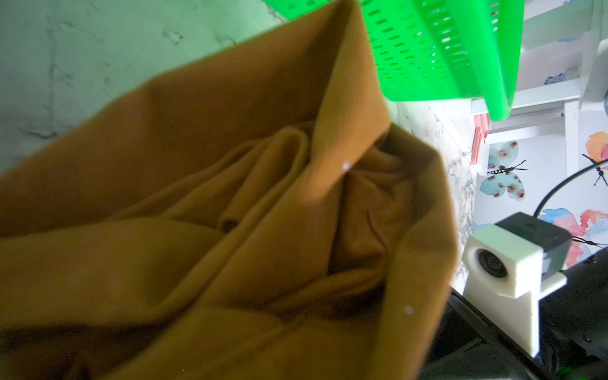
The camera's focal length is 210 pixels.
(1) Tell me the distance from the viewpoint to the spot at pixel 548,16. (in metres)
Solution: 0.249 m
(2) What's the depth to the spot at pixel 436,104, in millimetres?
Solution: 315 mm
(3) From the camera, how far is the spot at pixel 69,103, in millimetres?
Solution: 77 mm
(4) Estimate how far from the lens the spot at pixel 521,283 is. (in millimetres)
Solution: 114 mm
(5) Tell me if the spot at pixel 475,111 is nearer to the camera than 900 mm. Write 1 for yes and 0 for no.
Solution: 1
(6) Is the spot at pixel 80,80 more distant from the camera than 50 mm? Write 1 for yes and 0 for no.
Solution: 1
